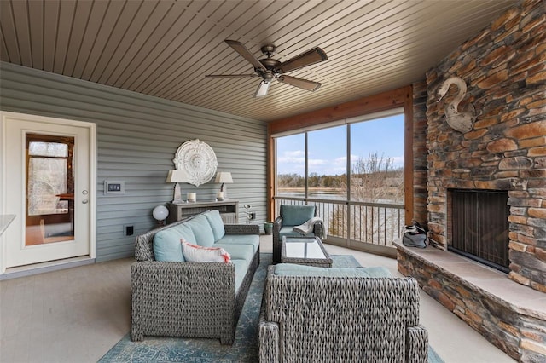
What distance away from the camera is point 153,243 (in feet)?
6.83

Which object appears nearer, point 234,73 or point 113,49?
point 113,49

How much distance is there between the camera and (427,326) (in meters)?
2.24

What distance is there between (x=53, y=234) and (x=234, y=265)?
3.36m

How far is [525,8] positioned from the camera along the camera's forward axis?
2.04 m

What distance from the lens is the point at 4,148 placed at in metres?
3.21

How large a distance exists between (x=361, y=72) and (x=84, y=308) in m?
4.23

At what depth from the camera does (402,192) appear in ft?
13.6

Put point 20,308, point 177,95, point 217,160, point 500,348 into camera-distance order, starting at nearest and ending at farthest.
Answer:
point 500,348 → point 20,308 → point 177,95 → point 217,160

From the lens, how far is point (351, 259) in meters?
4.05

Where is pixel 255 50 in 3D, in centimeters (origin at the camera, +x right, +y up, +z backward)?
(-20, 148, -281)

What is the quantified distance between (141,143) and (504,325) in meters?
5.05

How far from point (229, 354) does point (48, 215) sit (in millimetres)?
3530

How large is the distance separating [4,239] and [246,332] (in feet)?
11.5

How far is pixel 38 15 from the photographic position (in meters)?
2.25

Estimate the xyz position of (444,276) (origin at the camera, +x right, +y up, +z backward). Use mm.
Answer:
(1786, -993, -2604)

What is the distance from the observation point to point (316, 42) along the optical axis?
2.65 metres

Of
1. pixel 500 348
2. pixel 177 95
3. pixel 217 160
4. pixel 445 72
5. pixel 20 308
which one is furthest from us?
pixel 217 160

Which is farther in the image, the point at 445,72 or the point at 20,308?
the point at 445,72

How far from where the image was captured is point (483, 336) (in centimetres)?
210

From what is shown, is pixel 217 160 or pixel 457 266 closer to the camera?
pixel 457 266

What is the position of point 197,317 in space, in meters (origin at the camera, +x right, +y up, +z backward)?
(-0.59, -1.06, -1.94)

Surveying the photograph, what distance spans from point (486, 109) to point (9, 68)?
217 inches
